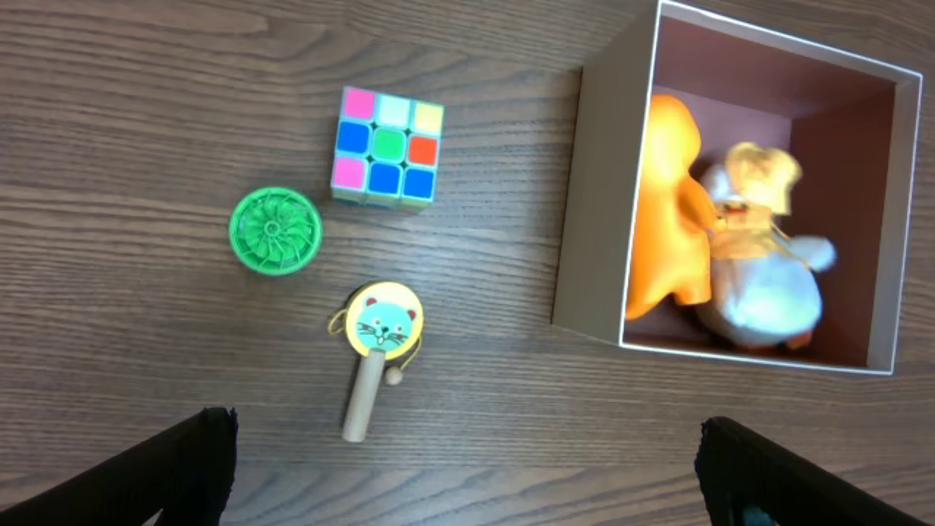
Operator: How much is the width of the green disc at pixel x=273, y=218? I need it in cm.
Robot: 5.0 cm
